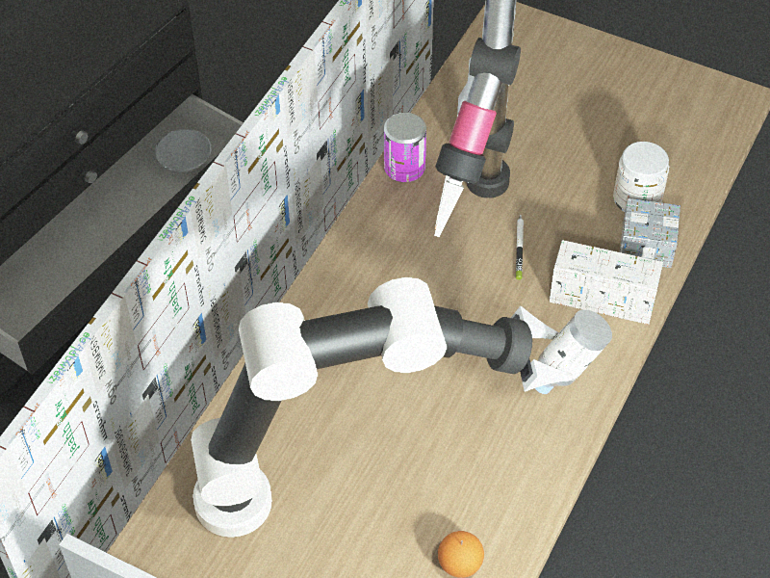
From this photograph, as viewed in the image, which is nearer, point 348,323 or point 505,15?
point 348,323

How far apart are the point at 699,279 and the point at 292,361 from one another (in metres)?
1.680

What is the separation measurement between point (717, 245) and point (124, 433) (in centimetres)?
158.2

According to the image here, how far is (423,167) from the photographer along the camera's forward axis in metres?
2.690

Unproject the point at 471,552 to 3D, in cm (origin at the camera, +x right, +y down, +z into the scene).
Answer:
(12.5, 38.2, 219.1)

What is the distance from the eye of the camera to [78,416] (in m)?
2.309

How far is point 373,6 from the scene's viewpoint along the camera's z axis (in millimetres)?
2802

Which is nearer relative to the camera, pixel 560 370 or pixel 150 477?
pixel 560 370

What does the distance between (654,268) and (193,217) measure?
0.750m

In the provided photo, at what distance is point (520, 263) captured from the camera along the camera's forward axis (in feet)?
8.433

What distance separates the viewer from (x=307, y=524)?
2.285 metres

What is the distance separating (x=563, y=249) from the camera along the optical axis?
2481mm

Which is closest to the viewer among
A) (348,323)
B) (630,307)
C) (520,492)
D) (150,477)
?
(348,323)

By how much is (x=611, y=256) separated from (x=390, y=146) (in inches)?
17.35

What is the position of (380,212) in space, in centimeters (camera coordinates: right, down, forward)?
(-0.8, -13.5, 265.3)

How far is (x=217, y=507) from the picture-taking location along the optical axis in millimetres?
2260

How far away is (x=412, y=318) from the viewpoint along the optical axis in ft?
6.664
